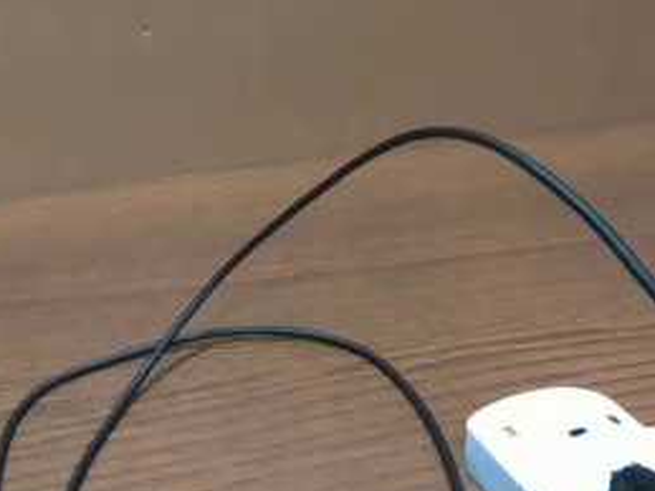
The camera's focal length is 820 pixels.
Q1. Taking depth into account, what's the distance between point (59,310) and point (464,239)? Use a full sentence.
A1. The distance from point (59,310) to point (464,239) is 9.8 inches.

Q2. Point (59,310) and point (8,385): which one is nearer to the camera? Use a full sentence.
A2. In the depth comparison of point (59,310) and point (8,385), the closer one is point (8,385).

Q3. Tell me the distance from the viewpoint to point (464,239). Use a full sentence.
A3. Relative to the camera, point (464,239) sits at a depth of 20.6 inches.

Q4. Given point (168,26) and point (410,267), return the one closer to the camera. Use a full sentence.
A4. Comparing point (168,26) with point (410,267), the nearer to the camera is point (410,267).

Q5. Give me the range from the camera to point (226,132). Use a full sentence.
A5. From the viewpoint of this photo, point (226,132) is 24.6 inches away.

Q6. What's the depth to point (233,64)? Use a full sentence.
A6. The camera is separated from point (233,64) by 23.6 inches.

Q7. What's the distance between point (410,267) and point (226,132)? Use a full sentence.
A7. The distance separating point (410,267) and point (226,132) is roughly 8.0 inches.

